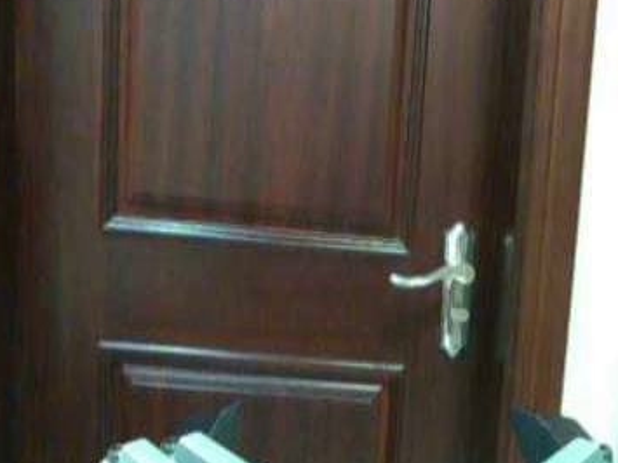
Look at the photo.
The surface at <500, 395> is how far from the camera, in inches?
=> ~28.8 inches
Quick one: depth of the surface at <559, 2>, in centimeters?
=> ~66.9 centimeters
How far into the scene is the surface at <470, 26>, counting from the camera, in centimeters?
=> ~78.1 centimeters
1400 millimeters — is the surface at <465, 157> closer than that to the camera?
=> Yes
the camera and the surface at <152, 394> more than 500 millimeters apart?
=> Yes
